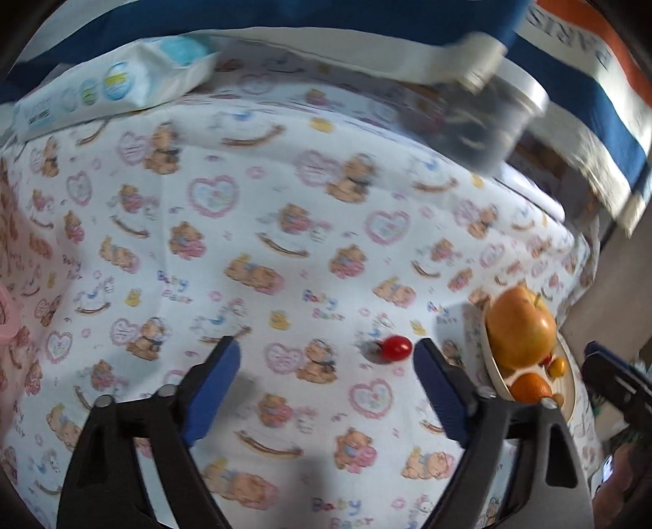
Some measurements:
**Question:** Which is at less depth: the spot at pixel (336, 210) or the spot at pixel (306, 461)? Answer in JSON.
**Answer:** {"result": "spot at pixel (306, 461)"}

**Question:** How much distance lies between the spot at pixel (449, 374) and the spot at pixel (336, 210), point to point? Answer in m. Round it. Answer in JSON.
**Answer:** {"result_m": 0.13}

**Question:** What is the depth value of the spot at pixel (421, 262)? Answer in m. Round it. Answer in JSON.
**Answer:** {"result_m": 0.21}

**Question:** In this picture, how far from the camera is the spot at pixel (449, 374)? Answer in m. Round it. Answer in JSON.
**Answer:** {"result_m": 0.08}

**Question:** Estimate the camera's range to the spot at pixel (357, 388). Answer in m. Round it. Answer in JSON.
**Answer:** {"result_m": 0.17}

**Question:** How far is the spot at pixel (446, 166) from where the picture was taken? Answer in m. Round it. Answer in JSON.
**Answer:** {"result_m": 0.16}

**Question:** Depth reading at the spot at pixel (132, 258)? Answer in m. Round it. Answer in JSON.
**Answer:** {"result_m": 0.17}

